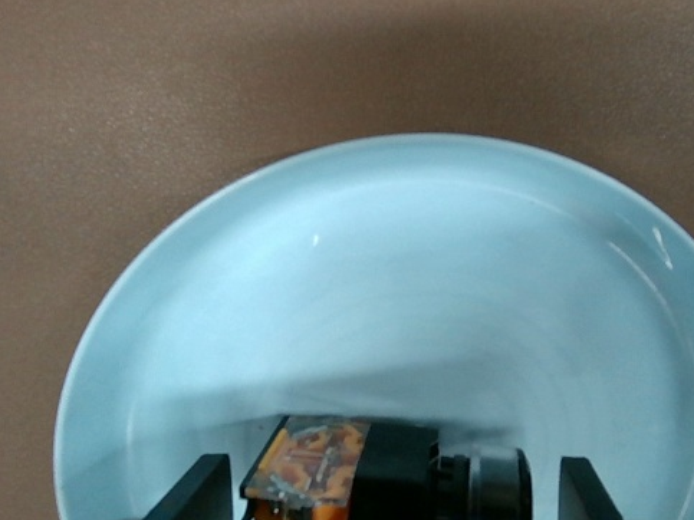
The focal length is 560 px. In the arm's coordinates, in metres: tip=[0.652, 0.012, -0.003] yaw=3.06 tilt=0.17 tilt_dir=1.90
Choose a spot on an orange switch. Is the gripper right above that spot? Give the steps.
Orange switch: pixel (384, 514)
Where the gripper would land: (394, 486)
Offset right in the picture ~ -0.002 m
Offset up in the picture ~ 0.018 m (measured in the arm's xy plane; from this camera angle, the point appears below the landing spot)
Picture right, in the arm's axes = (cos(yaw), sin(yaw)) = (cos(3.06), sin(3.06)) = (-0.997, 0.082)
Picture up, in the arm's axes = (-sin(yaw), cos(yaw)) = (-0.082, -0.997)
Move = offset right * picture right + offset up * picture up = -0.002 * (-0.997, 0.082) + 0.018 * (-0.082, -0.997) = (0.001, -0.018) m
Target = tip + move = (0.652, 0.012) + (0.001, -0.018) = (0.653, -0.006) m
Distance to move = sqrt(0.001**2 + (-0.018)**2) = 0.018 m
Lined up (within 0.02 m)? 0.018 < 0.02, so yes
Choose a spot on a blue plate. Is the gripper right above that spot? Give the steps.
Blue plate: pixel (440, 272)
Where the gripper would land: (394, 486)
Offset right in the picture ~ 0.014 m
Offset up in the picture ~ 0.066 m
Picture right, in the arm's axes = (cos(yaw), sin(yaw)) = (cos(3.06), sin(3.06)) = (-0.997, 0.082)
Picture up, in the arm's axes = (-sin(yaw), cos(yaw)) = (-0.082, -0.997)
Move = offset right * picture right + offset up * picture up = 0.014 * (-0.997, 0.082) + 0.066 * (-0.082, -0.997) = (-0.019, -0.065) m
Target = tip + move = (0.652, 0.012) + (-0.019, -0.065) = (0.633, -0.053) m
Distance to move = sqrt((-0.019)**2 + (-0.065)**2) = 0.068 m
Lined up (within 0.02 m)? 0.068 >= 0.02, so no
